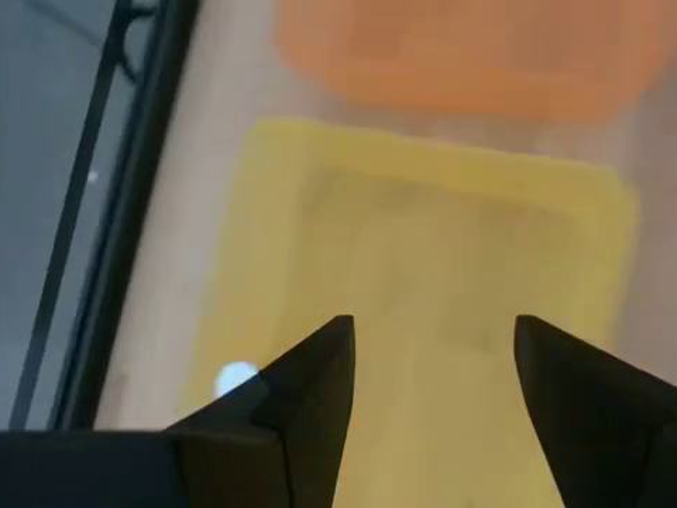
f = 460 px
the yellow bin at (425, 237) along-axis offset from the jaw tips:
15.7 centimetres
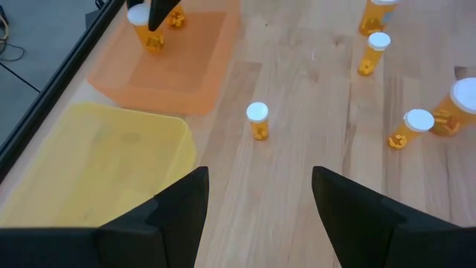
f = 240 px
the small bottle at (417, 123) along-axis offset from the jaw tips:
15.1 centimetres
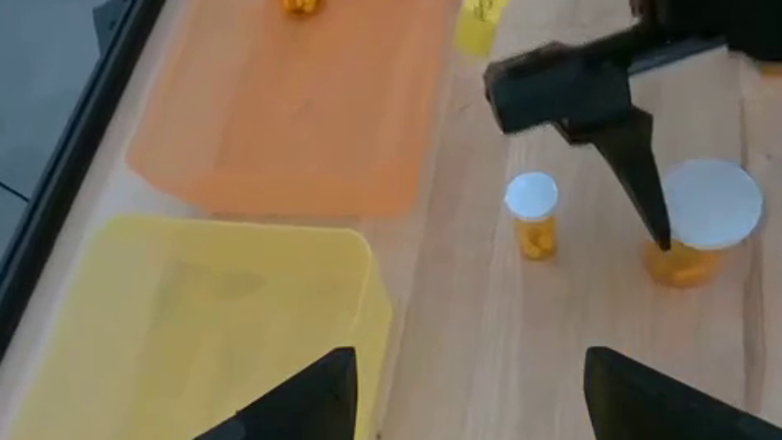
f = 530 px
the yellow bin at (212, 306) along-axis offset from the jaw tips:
23.6 centimetres
